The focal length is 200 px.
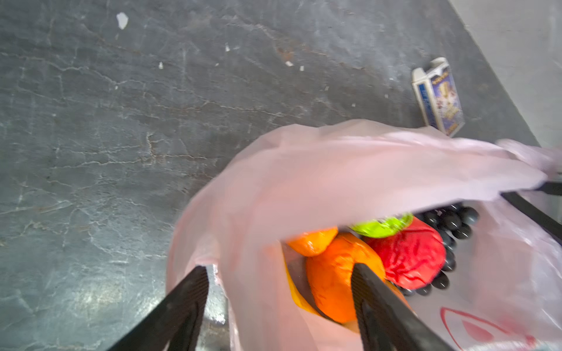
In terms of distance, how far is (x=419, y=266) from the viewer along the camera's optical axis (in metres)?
0.185

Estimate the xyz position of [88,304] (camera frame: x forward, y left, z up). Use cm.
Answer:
(12.6, 12.3, -8.2)

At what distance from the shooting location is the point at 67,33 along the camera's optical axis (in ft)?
0.409

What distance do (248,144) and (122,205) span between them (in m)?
0.099

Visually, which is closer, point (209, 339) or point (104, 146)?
point (104, 146)

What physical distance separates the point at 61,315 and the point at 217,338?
101mm

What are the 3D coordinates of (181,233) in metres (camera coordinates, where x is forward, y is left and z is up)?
(0.145, 0.073, -0.045)

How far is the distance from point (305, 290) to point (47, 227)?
0.195 metres

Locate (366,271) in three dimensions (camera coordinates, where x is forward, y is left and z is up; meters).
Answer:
(0.083, -0.036, -0.041)

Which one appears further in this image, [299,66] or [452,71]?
[452,71]

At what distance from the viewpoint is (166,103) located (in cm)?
14.7

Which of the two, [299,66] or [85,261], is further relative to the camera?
[299,66]

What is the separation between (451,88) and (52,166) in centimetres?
42.6

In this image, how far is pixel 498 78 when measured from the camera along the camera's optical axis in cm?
39.0

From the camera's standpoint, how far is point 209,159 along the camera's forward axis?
0.159m

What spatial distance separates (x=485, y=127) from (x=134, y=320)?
21.87 inches

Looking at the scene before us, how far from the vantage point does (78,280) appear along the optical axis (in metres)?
0.124

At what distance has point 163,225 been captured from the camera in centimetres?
14.4

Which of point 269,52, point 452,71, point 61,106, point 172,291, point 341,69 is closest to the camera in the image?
point 172,291

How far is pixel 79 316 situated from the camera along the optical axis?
124mm

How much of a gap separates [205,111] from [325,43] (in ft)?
0.476

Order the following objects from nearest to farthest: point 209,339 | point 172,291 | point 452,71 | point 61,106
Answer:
1. point 172,291
2. point 61,106
3. point 209,339
4. point 452,71

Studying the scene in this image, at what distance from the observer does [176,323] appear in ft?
0.215
